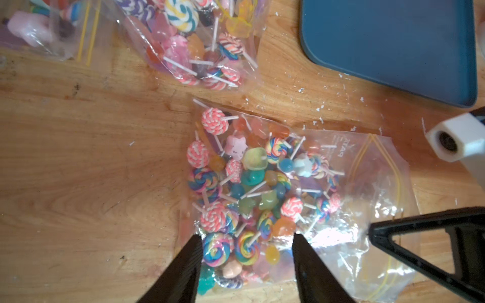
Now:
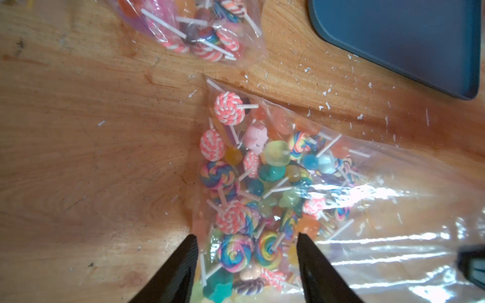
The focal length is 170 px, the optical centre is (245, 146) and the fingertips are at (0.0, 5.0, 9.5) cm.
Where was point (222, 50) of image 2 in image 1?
[226, 81]
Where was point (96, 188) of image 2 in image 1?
[127, 195]
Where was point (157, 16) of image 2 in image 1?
[174, 61]
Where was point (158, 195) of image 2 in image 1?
[174, 200]
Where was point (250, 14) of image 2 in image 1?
[248, 51]
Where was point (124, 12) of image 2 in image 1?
[150, 59]
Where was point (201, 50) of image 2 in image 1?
[209, 82]
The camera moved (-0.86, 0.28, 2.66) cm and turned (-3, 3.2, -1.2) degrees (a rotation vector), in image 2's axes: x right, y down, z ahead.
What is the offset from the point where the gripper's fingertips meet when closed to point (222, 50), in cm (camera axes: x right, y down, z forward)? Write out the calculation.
Match in image 1: (226, 81)
Lens distortion: small
Without the rotation = (226, 81) rotated by (3, -3.2, 1.2) degrees = (217, 70)
Disparity in y = 70 - 50 = 20 px
Pixels from centre = 70 - 146 = -76 px
Depth = (focal length * move down - pixels from centre * move ahead) / disparity = (170 * 0.28 - (-76) * 2.66) / 20 = (47.6 - (-202.16)) / 20 = 249.76 / 20 = 12.5 cm
Right of the camera: about -1.7 cm
Down from the camera: about -6.6 cm
From the fingertips = (right, down, depth) - fingertips = (-1.7, -6.6, 12.5) - (0.0, 5.0, 9.5) = (-1.7, -11.6, 3.0) cm
Would the fingertips close on that exact spot? no
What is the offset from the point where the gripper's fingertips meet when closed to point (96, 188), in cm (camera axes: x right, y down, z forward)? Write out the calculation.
Match in image 1: (127, 195)
Lens distortion: small
Without the rotation = (127, 195) rotated by (3, -3.2, 1.2) degrees = (113, 185)
Disparity in x = 113 - 96 = 17 px
Pixels from centre = 113 - 245 = -132 px
Depth = (focal length * move right - pixels from centre * move ahead) / disparity = (170 * (-0.86) - (-132) * 2.66) / 17 = (-146.2 - (-351.12)) / 17 = 204.92 / 17 = 12.1 cm
Right of the camera: about -10.6 cm
Down from the camera: about 2.8 cm
From the fingertips = (right, down, depth) - fingertips = (-10.6, 2.8, 12.1) - (0.0, 5.0, 9.5) = (-10.6, -2.2, 2.6) cm
Would the fingertips close on that exact spot? no
